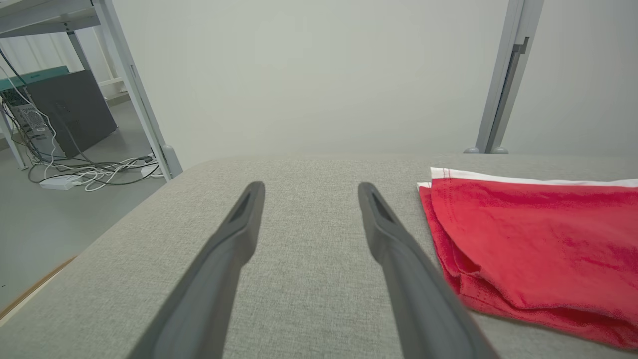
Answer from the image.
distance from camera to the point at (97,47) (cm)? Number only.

261.7

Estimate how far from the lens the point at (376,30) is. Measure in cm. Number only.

55.6

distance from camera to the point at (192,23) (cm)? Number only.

62.9

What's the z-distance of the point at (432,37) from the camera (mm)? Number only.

540

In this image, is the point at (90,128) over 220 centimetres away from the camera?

nope

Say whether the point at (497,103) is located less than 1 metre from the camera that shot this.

yep

